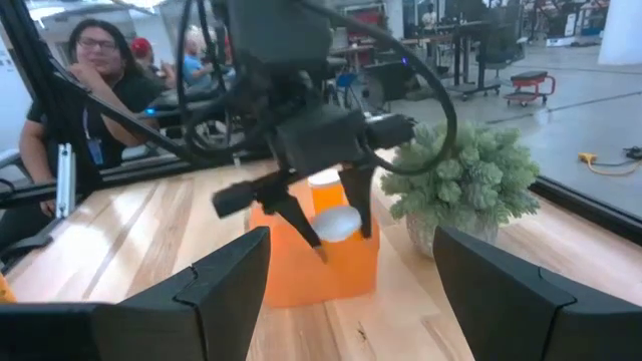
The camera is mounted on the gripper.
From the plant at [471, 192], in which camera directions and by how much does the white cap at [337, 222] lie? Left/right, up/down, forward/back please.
Left 0.119 m, then down 0.028 m, then forward 0.010 m
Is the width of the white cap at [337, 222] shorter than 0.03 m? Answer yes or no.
No
